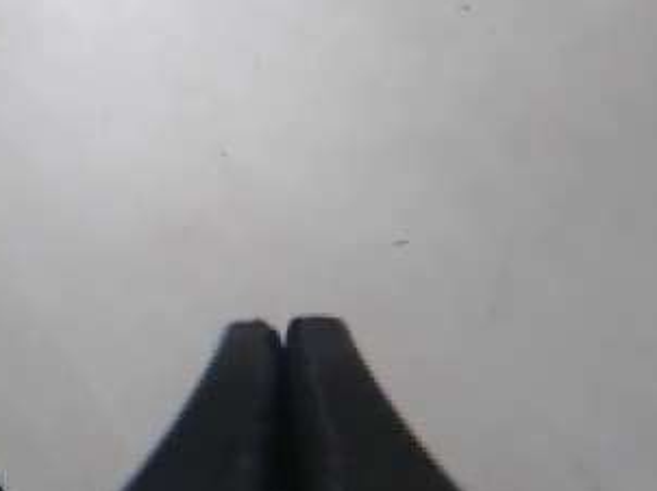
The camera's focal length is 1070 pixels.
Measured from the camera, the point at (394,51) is 40.8 cm away.
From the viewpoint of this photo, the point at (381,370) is 37.8 cm away.
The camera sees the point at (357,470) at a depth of 8.6 cm.
